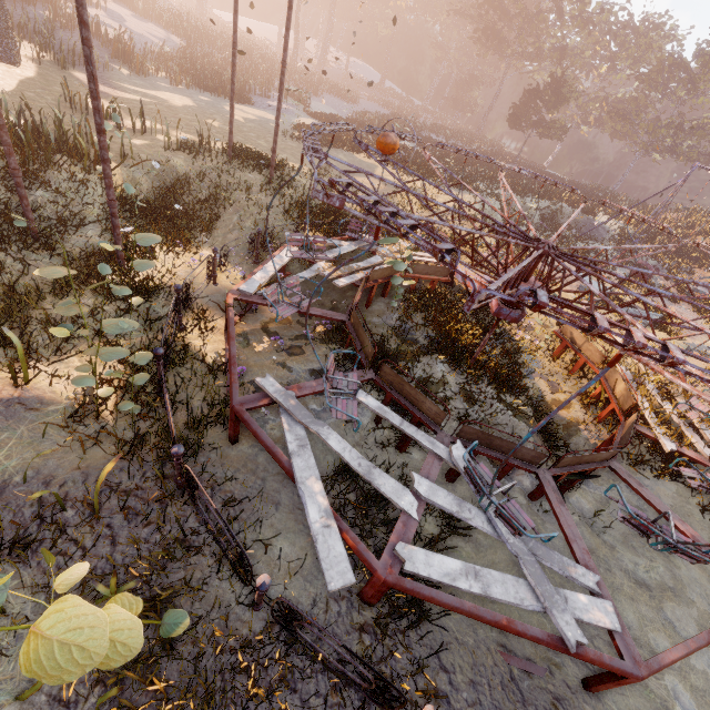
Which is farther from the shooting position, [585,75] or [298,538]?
[585,75]

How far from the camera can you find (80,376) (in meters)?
5.36

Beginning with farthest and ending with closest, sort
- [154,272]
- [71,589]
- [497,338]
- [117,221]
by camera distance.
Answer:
[497,338] → [154,272] → [117,221] → [71,589]

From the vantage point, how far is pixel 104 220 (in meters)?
9.98

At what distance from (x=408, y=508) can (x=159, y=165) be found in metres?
13.4

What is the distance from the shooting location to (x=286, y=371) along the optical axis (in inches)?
296

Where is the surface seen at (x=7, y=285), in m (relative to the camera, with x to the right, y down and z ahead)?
(-7.11, -1.42, 7.26)

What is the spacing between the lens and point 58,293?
7.37 meters

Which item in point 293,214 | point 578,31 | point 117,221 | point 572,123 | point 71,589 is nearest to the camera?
point 71,589

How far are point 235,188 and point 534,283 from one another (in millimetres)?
10618

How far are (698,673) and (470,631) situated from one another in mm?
3544

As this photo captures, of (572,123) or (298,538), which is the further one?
(572,123)

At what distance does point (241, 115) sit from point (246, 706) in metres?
26.7

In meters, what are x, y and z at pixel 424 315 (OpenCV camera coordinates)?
(2.01, -1.14, 10.30)

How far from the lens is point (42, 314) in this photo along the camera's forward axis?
7.05 metres

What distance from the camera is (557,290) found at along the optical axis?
23.7ft

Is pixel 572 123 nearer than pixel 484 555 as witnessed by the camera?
No

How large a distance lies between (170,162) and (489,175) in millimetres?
23418

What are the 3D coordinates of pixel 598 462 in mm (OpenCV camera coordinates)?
(4598, 2021, 6703)

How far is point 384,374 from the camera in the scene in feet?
21.9

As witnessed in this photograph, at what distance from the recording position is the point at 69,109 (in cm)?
1441

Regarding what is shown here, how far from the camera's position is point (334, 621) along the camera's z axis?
417cm

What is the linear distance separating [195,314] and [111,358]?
330cm
